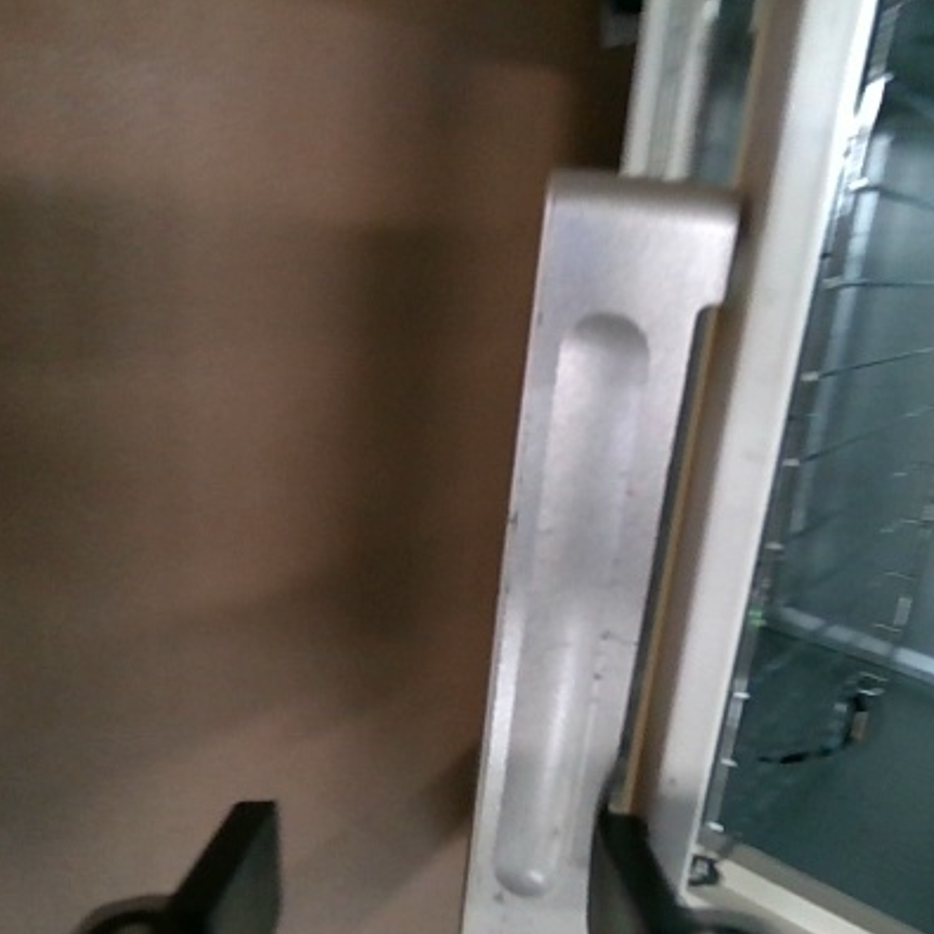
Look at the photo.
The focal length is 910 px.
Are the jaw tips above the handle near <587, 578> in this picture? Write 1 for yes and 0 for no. 0
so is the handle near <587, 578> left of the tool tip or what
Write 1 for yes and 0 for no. 0
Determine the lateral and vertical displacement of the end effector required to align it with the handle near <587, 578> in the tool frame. 2.4 cm right, 4.2 cm up
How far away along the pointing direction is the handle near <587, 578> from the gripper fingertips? 1.0 cm
